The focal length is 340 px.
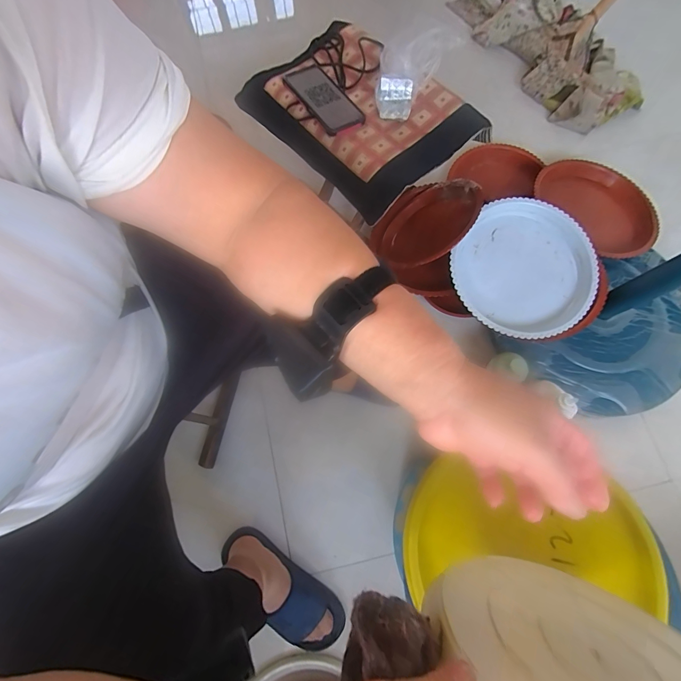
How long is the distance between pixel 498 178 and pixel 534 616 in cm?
92.8

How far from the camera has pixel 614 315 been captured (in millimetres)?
716

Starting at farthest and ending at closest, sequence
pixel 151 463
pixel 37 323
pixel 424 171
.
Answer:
pixel 424 171, pixel 151 463, pixel 37 323

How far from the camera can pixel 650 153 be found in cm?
87.4

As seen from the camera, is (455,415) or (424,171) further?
(424,171)

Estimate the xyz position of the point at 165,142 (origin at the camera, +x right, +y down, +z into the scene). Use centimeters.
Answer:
(-10.9, -12.4, 21.5)

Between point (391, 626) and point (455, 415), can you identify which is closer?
point (455, 415)

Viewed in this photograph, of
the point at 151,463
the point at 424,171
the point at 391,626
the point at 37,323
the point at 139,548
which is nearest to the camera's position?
the point at 37,323

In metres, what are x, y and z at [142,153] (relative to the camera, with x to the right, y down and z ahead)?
(-0.121, -0.114, 0.209)

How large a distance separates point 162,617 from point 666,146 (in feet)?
4.475

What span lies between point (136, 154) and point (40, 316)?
112mm

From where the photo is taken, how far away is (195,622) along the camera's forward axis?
34.9 cm

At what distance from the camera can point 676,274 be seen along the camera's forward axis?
564mm

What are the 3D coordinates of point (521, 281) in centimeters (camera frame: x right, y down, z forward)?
(37.3, -12.2, 70.9)

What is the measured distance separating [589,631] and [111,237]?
0.521 metres

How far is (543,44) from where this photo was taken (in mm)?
910

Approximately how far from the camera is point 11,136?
0.578 feet

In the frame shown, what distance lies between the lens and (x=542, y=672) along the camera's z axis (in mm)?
251

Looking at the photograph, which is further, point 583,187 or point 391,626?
point 583,187

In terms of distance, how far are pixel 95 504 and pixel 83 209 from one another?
320mm

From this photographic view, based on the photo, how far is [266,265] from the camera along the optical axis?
265 mm

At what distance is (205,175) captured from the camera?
0.787ft

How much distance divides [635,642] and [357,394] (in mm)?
530
